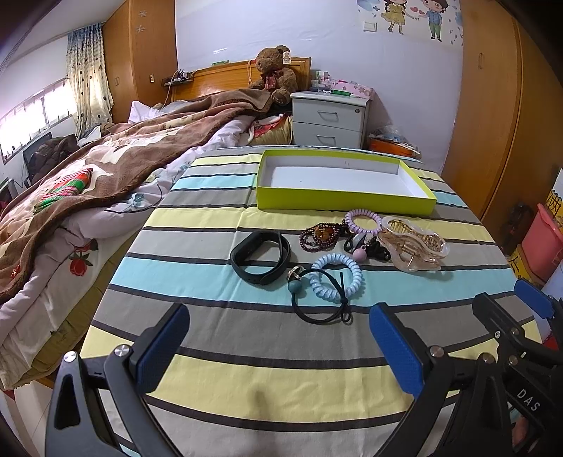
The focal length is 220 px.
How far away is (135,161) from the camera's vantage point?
583 millimetres

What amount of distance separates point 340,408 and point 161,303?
0.605 feet

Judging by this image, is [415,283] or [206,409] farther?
[415,283]

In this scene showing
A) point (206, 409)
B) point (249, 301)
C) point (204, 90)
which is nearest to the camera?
point (206, 409)

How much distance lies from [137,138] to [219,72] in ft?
3.208

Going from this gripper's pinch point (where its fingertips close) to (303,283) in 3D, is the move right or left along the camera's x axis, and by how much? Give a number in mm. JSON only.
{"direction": "right", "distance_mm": 24}

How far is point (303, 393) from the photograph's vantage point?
5.10 inches

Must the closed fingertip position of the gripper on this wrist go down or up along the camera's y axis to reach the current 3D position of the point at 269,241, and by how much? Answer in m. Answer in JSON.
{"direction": "up", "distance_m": 0.035}

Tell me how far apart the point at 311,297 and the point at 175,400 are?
0.151m

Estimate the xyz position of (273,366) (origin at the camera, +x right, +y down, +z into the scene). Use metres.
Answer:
(-0.004, 0.096, 0.147)

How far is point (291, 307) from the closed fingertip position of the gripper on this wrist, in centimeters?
6.3

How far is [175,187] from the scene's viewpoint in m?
0.355

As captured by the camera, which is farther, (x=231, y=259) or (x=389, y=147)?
(x=389, y=147)

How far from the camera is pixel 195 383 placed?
0.133 meters

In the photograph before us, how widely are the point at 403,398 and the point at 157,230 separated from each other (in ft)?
1.104

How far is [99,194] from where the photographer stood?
1.543ft

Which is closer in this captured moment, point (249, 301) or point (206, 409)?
point (206, 409)

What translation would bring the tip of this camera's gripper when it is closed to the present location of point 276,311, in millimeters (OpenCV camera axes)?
(-2, 26, 53)

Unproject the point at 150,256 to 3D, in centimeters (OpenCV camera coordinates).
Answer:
(-15.7, 1.7, 23.3)

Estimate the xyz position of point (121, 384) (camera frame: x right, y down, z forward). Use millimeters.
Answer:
(-52, 47, 46)

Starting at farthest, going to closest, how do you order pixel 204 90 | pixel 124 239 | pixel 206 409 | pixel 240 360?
pixel 204 90, pixel 124 239, pixel 240 360, pixel 206 409

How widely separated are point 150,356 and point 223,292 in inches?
5.22

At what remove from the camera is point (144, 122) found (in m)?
1.131

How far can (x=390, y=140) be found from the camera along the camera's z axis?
1.143m

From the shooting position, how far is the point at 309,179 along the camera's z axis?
0.352 m

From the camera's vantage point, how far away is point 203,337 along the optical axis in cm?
16.3

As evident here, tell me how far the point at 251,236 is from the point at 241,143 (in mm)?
763
